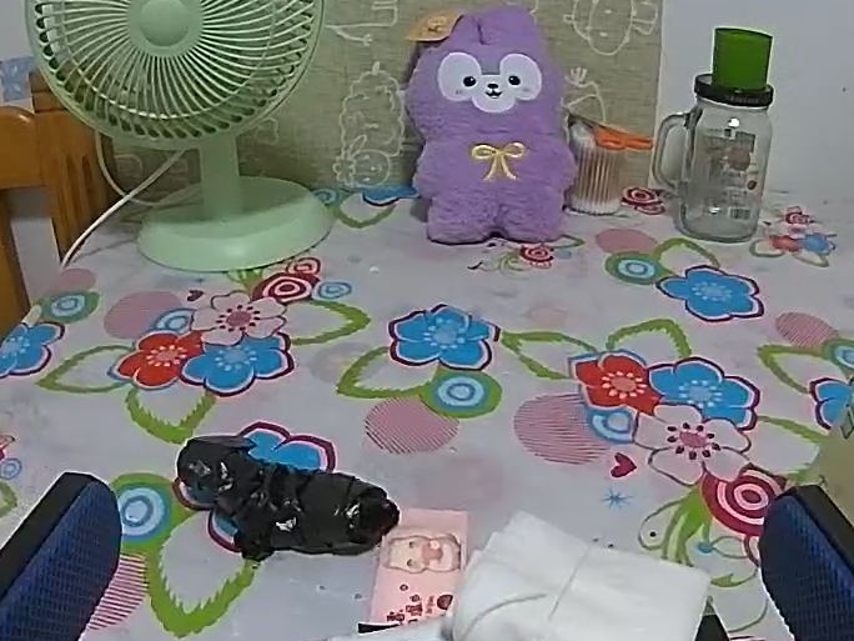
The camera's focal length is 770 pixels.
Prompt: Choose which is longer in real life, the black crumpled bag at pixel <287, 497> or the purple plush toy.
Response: purple plush toy

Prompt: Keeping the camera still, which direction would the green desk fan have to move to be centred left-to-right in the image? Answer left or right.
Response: right

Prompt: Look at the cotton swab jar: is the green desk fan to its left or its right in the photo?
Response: left

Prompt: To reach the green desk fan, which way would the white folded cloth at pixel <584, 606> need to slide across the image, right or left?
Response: left

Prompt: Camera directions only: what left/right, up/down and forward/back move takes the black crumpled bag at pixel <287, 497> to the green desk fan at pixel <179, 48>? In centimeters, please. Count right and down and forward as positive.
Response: (-10.5, -25.2, 14.5)

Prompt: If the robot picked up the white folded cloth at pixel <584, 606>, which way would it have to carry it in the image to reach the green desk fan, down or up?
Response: up

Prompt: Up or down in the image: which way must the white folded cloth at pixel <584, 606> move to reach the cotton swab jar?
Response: up

